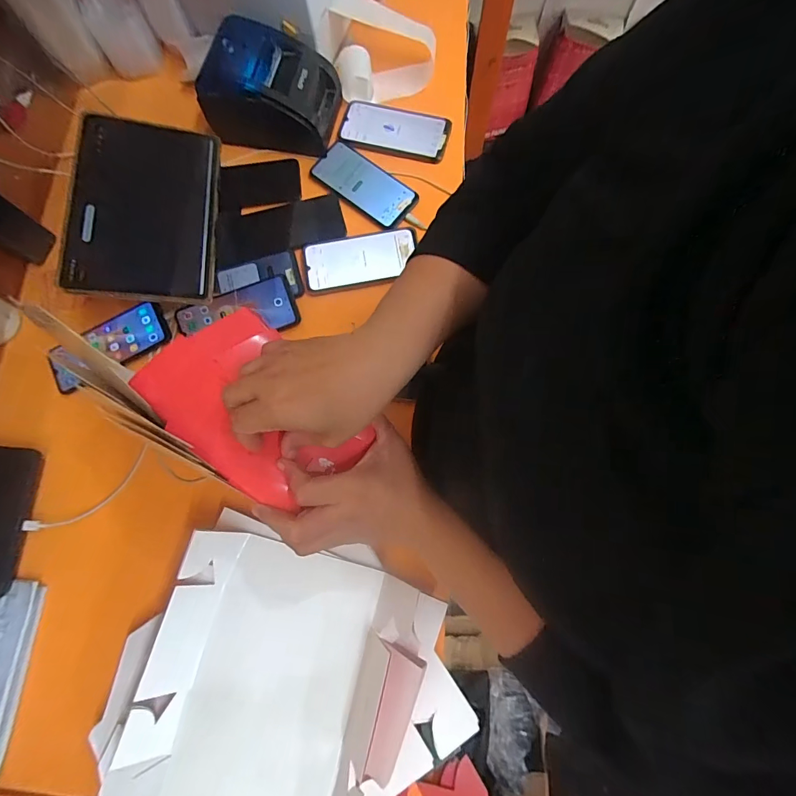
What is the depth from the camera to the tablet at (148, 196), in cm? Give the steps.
Edge pixels: (135, 120), (135, 298)
Actual span across the line of sight ≈ 22.9 cm
Span in pixels = 298 - 120 = 178 px
Focal length ≈ 390 px
Distance = focal length * actual span / span in pixels = 390 * 22.9 / 178 = 50.2 cm
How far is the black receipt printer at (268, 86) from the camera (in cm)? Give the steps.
Edge pixels: (199, 69), (337, 114)
Actual span across the line of sight ≈ 21.6 cm
Span in pixels = sqrt((337 - 199)^2 + (114 - 69)^2) = 145 px
Distance = focal length * actual span / span in pixels = 390 * 21.6 / 145 = 58.1 cm
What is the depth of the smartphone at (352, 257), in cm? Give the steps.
Edge pixels: (304, 270), (414, 250)
Actual span across the line of sight ≈ 16.5 cm
Span in pixels = sqrt((414 - 304)^2 + (270 - 250)^2) = 112 px
Distance = focal length * actual span / span in pixels = 390 * 16.5 / 112 = 57.5 cm
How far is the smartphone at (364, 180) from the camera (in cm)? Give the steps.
Edge pixels: (322, 156), (406, 217)
Actual span across the line of sight ≈ 15.9 cm
Span in pixels = sqrt((406 - 322)^2 + (217 - 156)^2) = 104 px
Distance = focal length * actual span / span in pixels = 390 * 15.9 / 104 = 59.6 cm
